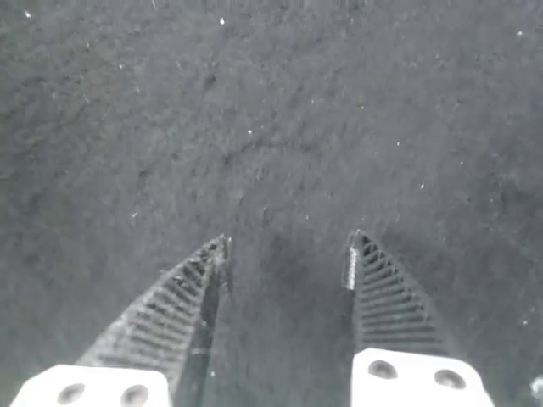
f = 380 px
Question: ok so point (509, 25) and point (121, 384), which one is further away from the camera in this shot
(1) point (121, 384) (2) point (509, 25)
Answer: 2

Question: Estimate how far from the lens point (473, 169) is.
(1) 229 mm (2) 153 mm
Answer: 2

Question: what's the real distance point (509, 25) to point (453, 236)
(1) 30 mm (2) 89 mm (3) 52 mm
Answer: 2

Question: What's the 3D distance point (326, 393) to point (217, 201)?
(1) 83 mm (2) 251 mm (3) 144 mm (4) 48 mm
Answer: 1

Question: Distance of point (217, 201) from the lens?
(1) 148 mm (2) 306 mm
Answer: 1

